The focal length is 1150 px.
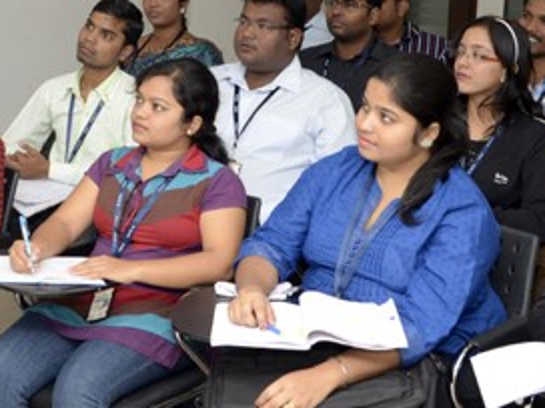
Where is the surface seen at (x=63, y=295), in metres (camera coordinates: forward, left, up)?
(2.61, 0.48, -0.21)

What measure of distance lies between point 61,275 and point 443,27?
663 centimetres

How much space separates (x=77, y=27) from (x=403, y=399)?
13.6 ft

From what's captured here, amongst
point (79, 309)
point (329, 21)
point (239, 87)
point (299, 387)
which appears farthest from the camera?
point (329, 21)

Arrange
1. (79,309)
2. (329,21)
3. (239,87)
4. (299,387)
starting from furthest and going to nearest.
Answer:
(329,21) > (239,87) > (79,309) > (299,387)

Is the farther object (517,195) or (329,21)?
(329,21)

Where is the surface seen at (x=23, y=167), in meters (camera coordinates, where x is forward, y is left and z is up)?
(3.34, 0.73, 0.11)

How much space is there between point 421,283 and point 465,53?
3.13 ft

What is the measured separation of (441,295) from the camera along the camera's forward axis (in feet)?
7.90

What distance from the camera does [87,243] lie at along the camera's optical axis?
298 cm

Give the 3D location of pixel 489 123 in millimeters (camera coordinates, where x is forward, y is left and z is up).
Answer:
(3200, -583, 222)

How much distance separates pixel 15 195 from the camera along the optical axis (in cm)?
323

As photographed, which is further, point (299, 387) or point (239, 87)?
point (239, 87)

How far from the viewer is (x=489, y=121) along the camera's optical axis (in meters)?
3.20

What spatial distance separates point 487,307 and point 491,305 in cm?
2

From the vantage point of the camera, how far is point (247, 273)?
2581mm

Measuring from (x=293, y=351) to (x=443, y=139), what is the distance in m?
0.57

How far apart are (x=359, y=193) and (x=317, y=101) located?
93 cm

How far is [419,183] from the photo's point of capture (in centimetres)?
248

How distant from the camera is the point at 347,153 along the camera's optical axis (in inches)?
105

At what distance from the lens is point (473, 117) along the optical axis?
3.22 meters

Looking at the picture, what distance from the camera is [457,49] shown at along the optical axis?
3.23 metres

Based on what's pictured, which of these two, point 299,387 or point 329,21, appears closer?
point 299,387
